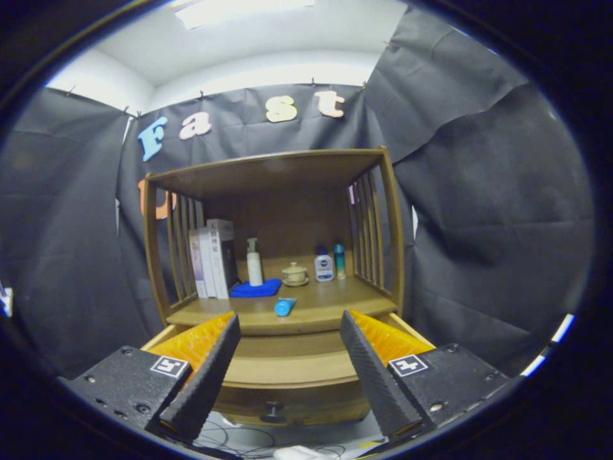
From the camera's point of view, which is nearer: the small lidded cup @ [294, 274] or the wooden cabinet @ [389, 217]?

The wooden cabinet, I think.

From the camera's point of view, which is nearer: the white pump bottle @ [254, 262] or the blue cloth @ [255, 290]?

The blue cloth, I think.

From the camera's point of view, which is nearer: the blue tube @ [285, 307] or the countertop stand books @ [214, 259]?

The blue tube, I think.

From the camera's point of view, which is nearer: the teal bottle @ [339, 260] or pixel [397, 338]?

Pixel [397, 338], I think.

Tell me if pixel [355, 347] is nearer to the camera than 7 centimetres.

no

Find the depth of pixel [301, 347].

Roughly 41 centimetres.

